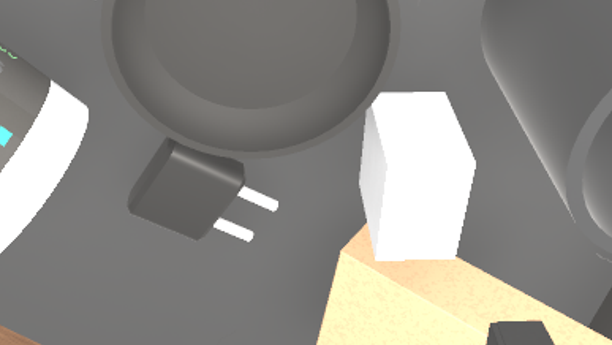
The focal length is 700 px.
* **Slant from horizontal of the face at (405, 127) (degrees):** 90°
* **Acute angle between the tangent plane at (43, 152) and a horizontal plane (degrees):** 61°
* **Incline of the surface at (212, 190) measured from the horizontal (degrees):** 0°
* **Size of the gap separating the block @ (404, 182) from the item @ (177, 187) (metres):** 0.033m
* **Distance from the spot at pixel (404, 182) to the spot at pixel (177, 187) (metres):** 0.085m
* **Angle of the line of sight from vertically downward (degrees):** 39°
